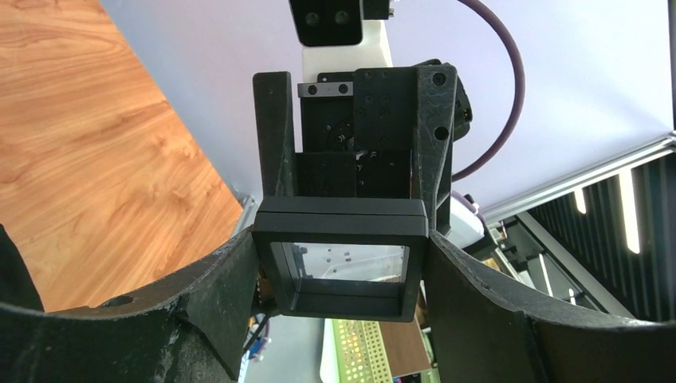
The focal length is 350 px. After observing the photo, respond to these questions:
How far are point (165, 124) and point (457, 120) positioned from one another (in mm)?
517

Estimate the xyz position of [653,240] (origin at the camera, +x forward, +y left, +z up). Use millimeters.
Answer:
(2999, -2720, -401)

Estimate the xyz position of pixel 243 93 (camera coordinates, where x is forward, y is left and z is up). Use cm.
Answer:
(69.3, 20.3, 20.4)

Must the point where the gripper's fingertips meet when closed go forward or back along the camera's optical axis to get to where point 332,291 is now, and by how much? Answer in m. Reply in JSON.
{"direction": "forward", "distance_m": 0.028}

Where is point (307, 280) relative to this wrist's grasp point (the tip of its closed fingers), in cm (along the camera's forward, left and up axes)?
(3.1, 1.8, -2.7)

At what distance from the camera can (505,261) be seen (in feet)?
14.337

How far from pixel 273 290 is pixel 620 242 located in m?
4.294

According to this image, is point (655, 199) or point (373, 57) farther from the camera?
point (655, 199)

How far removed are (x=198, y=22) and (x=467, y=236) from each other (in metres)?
0.598

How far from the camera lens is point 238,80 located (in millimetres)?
680

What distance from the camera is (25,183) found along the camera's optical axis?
0.334 m

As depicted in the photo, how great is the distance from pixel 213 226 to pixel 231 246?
527 mm

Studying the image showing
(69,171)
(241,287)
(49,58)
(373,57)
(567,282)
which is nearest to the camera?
(241,287)

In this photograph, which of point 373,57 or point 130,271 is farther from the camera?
point 130,271

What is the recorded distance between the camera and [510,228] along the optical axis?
182.15 inches

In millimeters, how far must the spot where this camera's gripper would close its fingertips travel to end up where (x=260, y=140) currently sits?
82

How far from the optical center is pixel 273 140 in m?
0.196

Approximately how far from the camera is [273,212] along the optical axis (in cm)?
13.8

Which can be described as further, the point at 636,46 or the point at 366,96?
the point at 636,46

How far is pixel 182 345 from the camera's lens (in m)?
0.077

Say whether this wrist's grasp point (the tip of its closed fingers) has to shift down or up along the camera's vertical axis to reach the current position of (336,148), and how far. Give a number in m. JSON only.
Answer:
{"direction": "up", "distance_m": 0.049}

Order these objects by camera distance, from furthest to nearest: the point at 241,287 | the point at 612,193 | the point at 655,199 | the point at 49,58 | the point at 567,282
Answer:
the point at 567,282
the point at 612,193
the point at 655,199
the point at 49,58
the point at 241,287

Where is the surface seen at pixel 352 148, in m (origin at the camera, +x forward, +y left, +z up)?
(0.233, -0.006, 0.031)

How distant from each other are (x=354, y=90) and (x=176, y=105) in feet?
1.995

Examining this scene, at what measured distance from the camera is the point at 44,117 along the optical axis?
0.382 m

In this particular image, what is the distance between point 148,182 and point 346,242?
18.30 inches

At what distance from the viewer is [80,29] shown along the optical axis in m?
0.494
